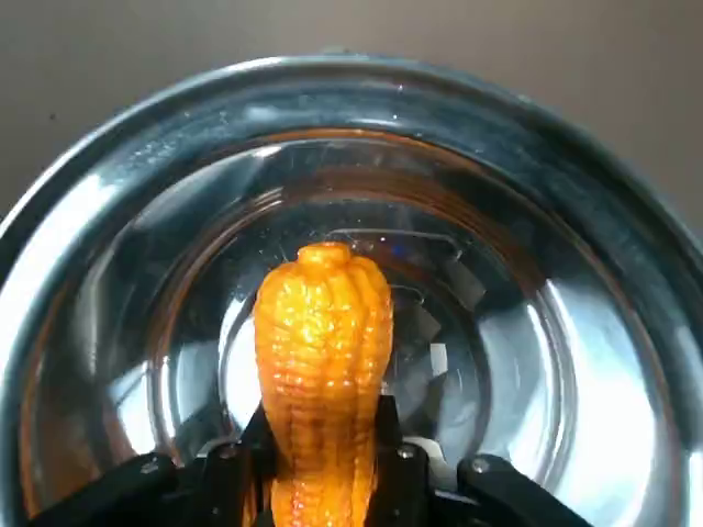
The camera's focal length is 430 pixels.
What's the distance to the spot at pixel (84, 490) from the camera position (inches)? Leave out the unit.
3.7
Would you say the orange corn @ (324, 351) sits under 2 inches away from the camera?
nope
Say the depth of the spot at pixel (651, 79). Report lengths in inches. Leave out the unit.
9.3
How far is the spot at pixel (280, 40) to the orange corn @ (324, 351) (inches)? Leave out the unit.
8.5
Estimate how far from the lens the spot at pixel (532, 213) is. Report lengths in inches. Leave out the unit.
6.1
